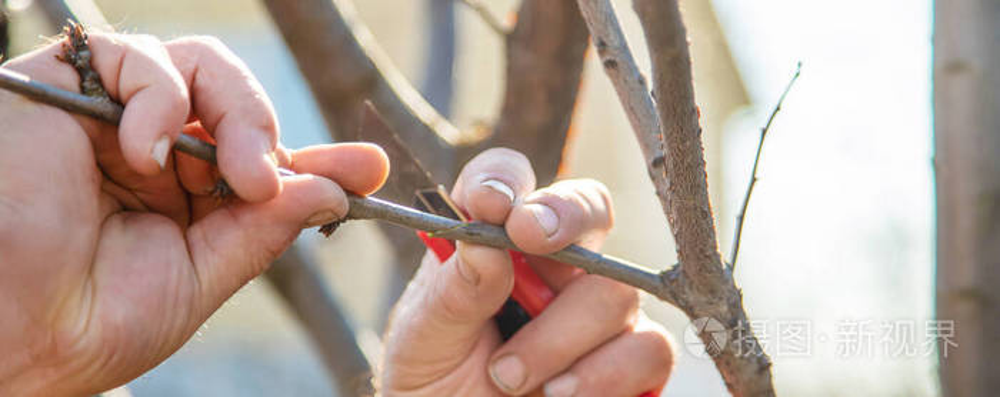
Prompt: Work out how far the red knife handle near (523, 276) is from the spot at (316, 62). I need it in inches. Digits only.
Response: 8.0

Prompt: Is the red knife handle near (523, 276) less than 6.7 inches away from where the picture was taken? Reply YES or NO.
Response: NO

Prompt: Of the spot at (667, 54) and the spot at (997, 16), which has the smaller depth?
Response: spot at (667, 54)

Prompt: Looking at this photo, is the spot at (623, 342) or the spot at (316, 62) farther from where the picture was taken?
Response: spot at (316, 62)

Prompt: How long would a straight line from the spot at (997, 16) to the spot at (667, 54) be? I need it in inches. Digits only.
Response: 7.6

